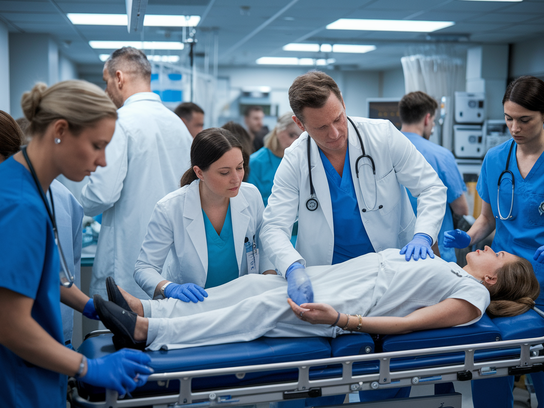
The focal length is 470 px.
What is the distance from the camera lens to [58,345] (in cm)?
101

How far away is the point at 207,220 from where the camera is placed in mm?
1831

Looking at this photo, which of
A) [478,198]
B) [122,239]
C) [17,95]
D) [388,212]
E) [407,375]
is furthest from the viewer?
[17,95]

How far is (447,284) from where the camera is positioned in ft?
5.47

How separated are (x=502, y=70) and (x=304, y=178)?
18.5 ft

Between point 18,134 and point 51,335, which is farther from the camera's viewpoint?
point 18,134

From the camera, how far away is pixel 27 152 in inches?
40.5

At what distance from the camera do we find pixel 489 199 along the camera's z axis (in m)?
2.18

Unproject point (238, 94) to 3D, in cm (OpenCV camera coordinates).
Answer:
(-70, -230, 990)

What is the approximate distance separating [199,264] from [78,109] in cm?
92

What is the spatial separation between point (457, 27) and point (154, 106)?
430 cm

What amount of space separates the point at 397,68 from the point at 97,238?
26.0 feet

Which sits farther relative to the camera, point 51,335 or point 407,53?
point 407,53

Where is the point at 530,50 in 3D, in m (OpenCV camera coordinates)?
(3.28, -1.94, 6.10)

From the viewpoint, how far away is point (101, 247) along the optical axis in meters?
2.21

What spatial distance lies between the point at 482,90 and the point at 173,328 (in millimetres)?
5846

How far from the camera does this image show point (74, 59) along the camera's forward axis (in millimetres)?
8313

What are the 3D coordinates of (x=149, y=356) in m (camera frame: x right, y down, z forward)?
(-0.32, 0.40, 1.23)

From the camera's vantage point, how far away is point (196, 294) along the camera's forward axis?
1619mm

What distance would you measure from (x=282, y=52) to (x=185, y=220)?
639cm

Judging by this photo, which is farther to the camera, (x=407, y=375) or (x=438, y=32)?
(x=438, y=32)

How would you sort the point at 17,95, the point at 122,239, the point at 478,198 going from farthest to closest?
1. the point at 17,95
2. the point at 478,198
3. the point at 122,239

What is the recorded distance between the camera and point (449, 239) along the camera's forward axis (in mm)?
2085
